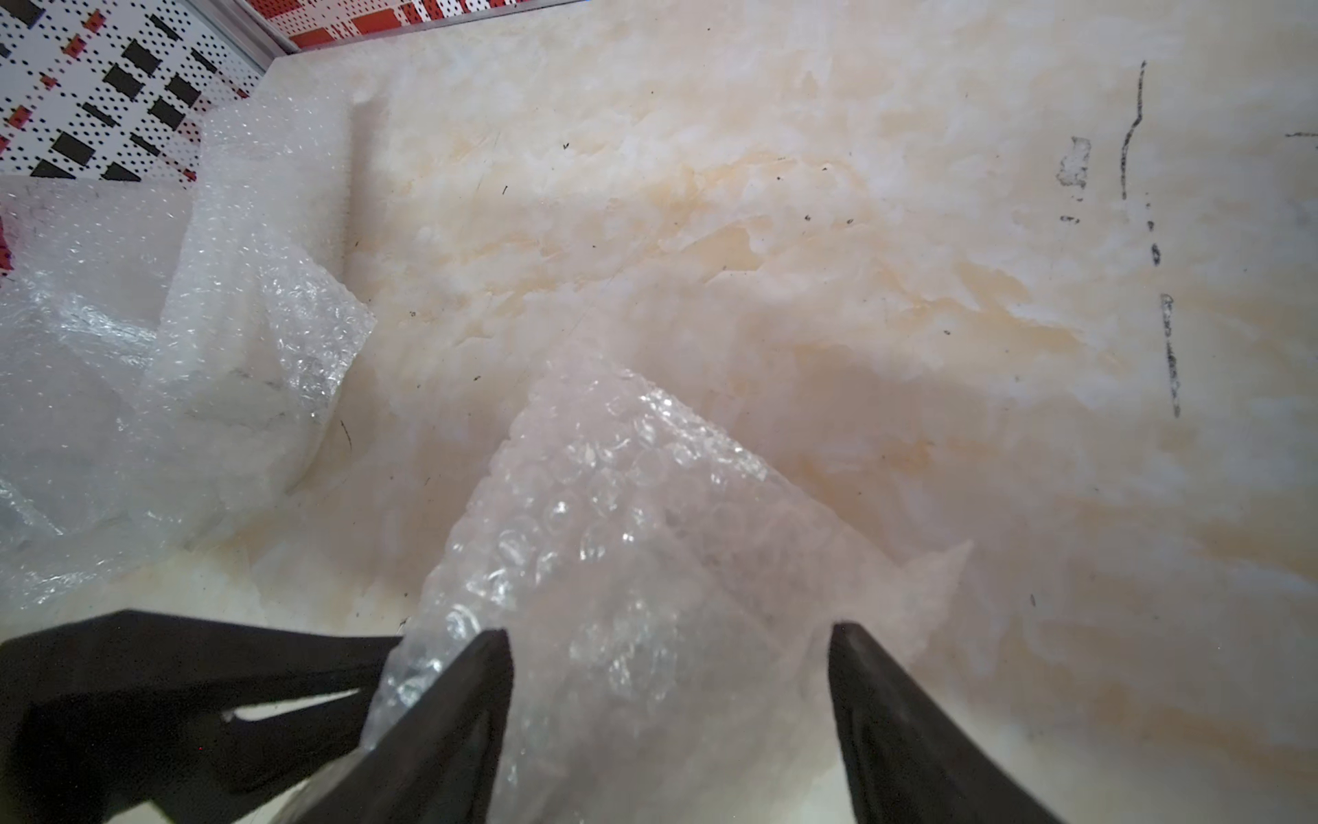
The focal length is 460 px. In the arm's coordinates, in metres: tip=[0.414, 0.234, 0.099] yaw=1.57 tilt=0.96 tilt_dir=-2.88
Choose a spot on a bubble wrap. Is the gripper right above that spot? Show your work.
Bubble wrap: at (189, 327)
Spot straight below the gripper: (744, 659)
Error right in the picture ≈ -0.281 m
Error up in the picture ≈ 0.146 m
Picture right, in the arm's axes = (cos(yaw), sin(yaw)) = (cos(1.57), sin(1.57)) = (0.001, 1.000)
Picture up, in the arm's axes = (-sin(yaw), cos(yaw)) = (-1.000, 0.001)
Move = error right · picture right + error up · picture up = -0.281 · (0.001, 1.000) + 0.146 · (-1.000, 0.001) = (-0.146, -0.281) m
Target = tip + move = (0.414, 0.234) + (-0.146, -0.281) = (0.268, -0.047) m
Distance to move = √((-0.146)² + (-0.281)²) = 0.317 m
Lined up (within 0.02 m)? 0.317 ≥ 0.02, so no
